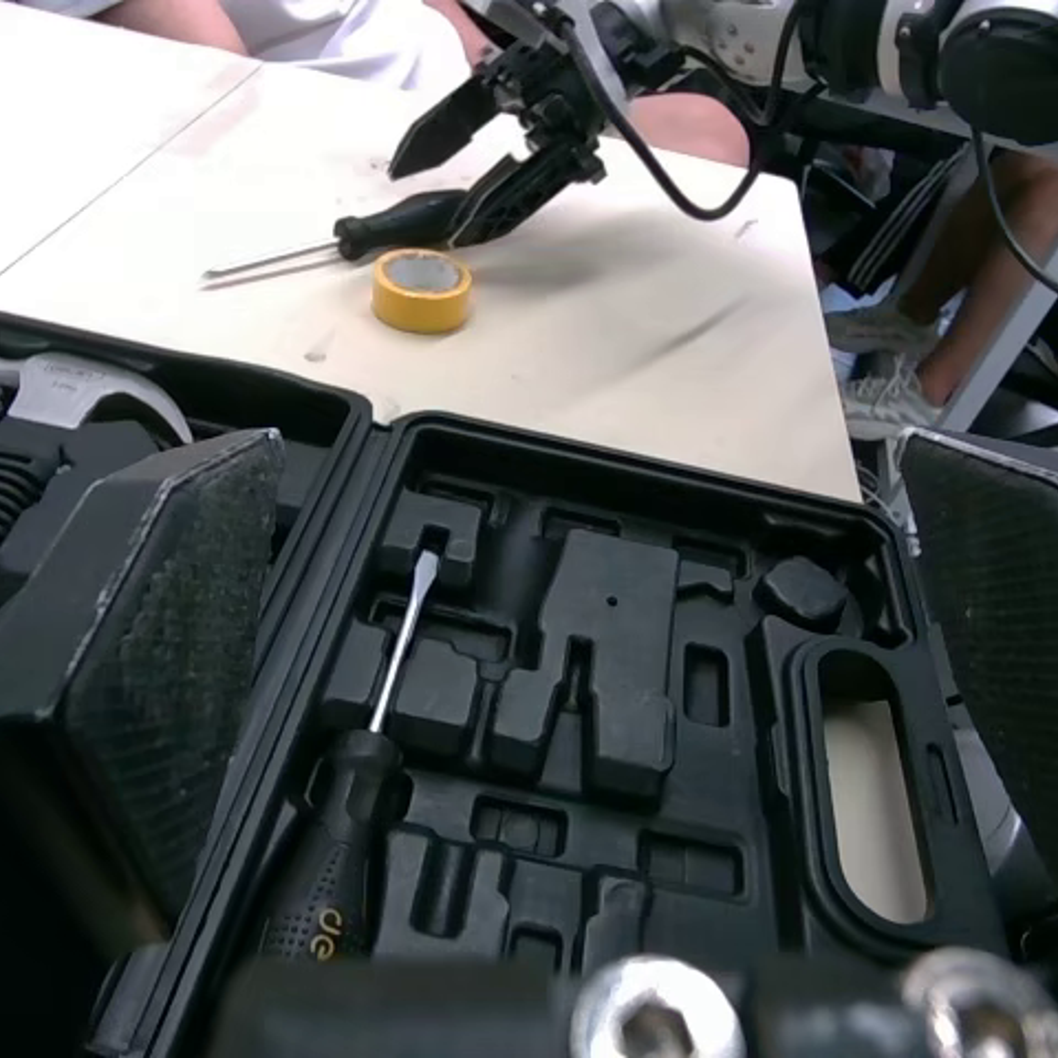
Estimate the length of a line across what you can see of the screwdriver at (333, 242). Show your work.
Actual span ≈ 12.5 cm
Edges: (203, 275), (455, 212)
Span in the image = √((455 - 203)² + (275 - 212)²) = 260 px
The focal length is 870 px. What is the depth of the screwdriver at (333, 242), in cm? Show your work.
Depth = focal length · actual span / span in the image = 870 · 12.5 / 260 = 41.8 cm
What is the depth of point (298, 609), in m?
0.24
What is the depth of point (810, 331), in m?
0.46
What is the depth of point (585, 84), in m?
0.40
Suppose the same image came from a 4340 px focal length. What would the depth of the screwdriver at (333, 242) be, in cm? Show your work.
Depth = focal length · actual span / span in the image = 4340 · 12.5 / 260 = 208.7 cm
